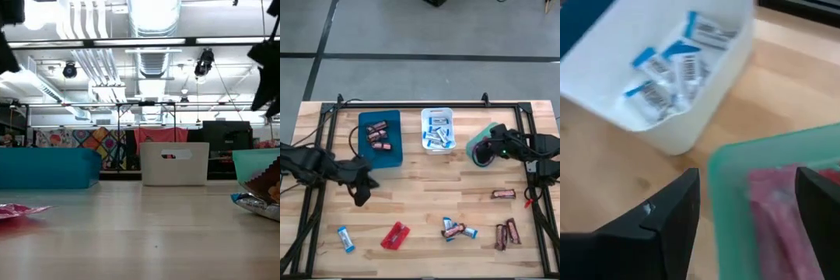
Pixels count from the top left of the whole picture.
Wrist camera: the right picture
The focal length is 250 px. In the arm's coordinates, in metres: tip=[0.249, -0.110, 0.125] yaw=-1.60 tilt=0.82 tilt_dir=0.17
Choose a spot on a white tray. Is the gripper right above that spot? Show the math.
White tray: at (662, 123)
Going straight down, the gripper lands at: (772, 217)
Gap right in the picture ≈ -0.081 m
Gap up in the picture ≈ 0.070 m
Picture right, in the arm's axes = (cos(yaw), sin(yaw)) = (cos(-1.60), sin(-1.60)) = (-0.029, -1.000)
Picture up, in the arm's axes = (-sin(yaw), cos(yaw)) = (1.000, -0.029)
Move = gap right × picture right + gap up × picture up = -0.081 × (-0.029, -1.000) + 0.070 × (1.000, -0.029) = (0.072, 0.079) m
Goal = tip + move = (0.249, -0.110) + (0.072, 0.079) = (0.321, -0.031) m
Length of the move = √(0.072² + 0.079²) = 0.107 m
Lined up (within 0.02 m)? 0.107 ≥ 0.02, so no
